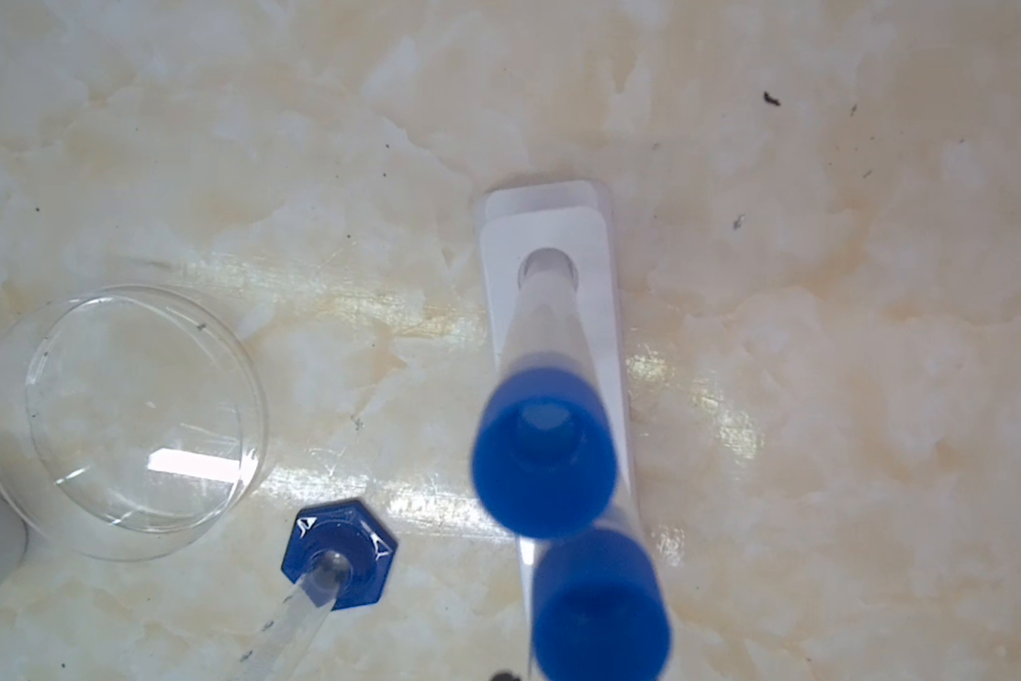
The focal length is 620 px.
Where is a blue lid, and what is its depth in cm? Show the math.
Location: (603, 636)
Opposite edges: (533, 614), (666, 614)
Size in pixels = 666 - 533 = 133 px
Real size: about 1.4 cm
Distance from the camera = focal length * real size / size in pixels = 620 * 1.4 / 133 = 6.5 cm
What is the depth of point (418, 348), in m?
0.228
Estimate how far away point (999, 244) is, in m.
0.226
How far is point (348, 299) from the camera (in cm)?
22.4
